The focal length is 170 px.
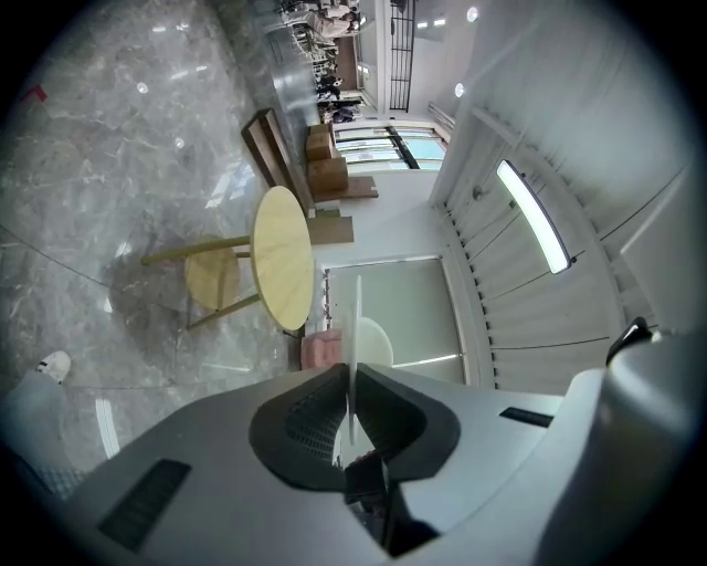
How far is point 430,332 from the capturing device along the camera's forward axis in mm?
2440

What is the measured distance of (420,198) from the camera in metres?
3.170

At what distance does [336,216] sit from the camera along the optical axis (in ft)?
10.166

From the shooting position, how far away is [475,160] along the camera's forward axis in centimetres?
176.7

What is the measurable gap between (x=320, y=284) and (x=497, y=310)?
258.6 centimetres

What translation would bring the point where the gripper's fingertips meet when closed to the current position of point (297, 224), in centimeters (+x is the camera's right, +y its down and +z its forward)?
(-26.3, -32.8, 65.1)

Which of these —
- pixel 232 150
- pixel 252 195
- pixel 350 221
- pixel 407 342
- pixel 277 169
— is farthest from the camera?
pixel 350 221

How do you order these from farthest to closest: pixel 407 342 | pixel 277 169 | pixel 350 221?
1. pixel 350 221
2. pixel 407 342
3. pixel 277 169

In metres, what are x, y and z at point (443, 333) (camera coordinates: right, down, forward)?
(1.491, 0.829, 2.415)

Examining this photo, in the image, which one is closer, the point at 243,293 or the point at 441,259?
the point at 243,293

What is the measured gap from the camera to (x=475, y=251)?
88.65 inches

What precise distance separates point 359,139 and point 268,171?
4999 mm

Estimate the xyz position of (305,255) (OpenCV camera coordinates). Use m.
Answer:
(-0.240, -0.137, 0.861)

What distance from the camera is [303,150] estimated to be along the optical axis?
2.419m

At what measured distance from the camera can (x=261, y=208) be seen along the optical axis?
1.385 ft

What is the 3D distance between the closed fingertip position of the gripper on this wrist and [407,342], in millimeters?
2618

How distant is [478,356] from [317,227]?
3.423 meters

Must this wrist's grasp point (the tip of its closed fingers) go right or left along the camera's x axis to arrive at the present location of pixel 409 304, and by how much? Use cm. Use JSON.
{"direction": "right", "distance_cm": 94.6}

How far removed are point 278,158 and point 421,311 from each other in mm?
3047

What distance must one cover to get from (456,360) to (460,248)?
189.6 centimetres

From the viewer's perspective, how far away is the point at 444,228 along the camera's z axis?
2.780 meters

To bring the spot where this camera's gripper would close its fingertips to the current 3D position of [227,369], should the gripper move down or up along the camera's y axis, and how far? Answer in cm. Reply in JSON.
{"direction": "down", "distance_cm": 56.4}

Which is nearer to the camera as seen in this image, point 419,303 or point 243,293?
point 243,293

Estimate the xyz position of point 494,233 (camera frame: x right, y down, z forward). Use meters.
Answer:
(1.925, -0.644, 1.782)

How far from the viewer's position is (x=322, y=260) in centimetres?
282.3

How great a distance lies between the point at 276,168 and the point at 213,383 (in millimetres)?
2348

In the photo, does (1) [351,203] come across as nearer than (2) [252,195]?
No
